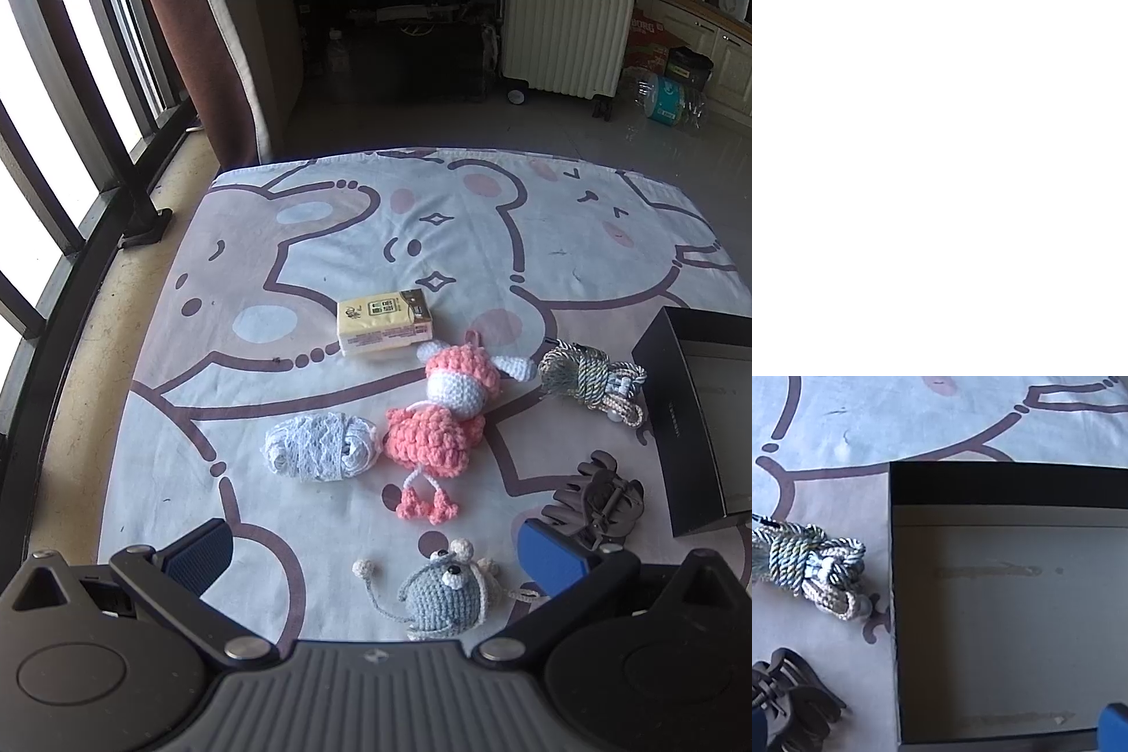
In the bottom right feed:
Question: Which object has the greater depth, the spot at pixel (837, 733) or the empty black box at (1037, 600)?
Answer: empty black box at (1037, 600)

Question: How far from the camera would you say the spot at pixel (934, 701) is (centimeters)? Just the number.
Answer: 30.8

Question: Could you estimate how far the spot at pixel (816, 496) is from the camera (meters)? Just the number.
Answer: 0.386

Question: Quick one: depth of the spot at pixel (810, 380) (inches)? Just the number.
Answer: 18.3

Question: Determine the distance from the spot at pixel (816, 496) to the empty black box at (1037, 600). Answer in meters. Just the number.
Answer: 0.183

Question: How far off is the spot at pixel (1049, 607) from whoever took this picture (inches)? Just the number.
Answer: 13.8

